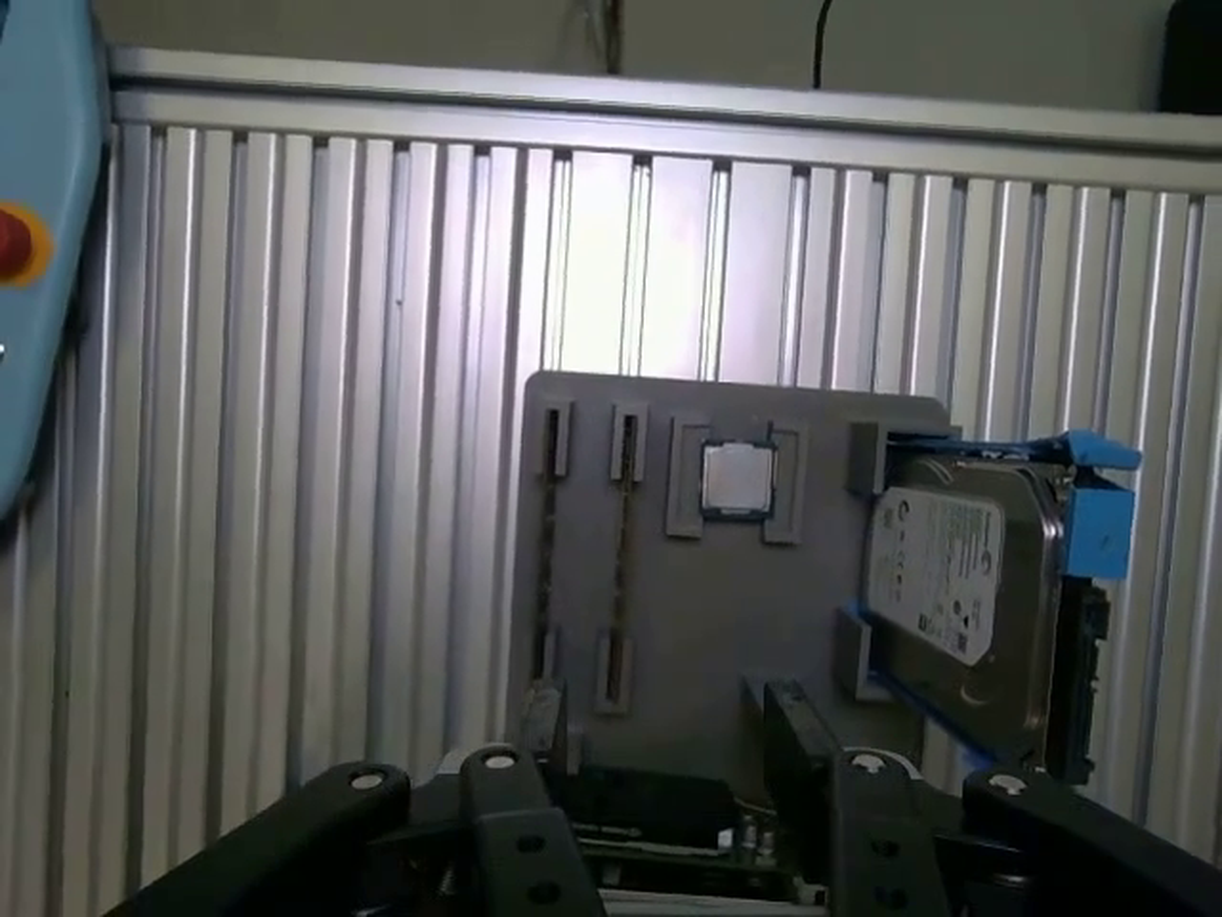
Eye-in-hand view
**Consider the hard drive at (946, 575). Is the grey holder at (726, 633) to its right or its left in the image? Answer in JSON.**
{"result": "left"}

**Considering only the image's vertical axis, to reach the grey holder at (726, 633), which way does the processor chip at (736, 480) need to move? Answer in JSON.**
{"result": "down"}

**Hey, quick question: would the processor chip at (736, 480) be too wide for the gripper if the fingers open to 0.015 m? Answer in JSON.**
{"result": true}

**In camera terms, the target is the ram at (621, 562): what left/right, up/down and forward/back move should the grey holder at (726, 633) make to get there? (in m) Positive means right and up and forward. Answer in JSON.**
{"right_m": -0.052, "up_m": 0.035, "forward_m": -0.003}

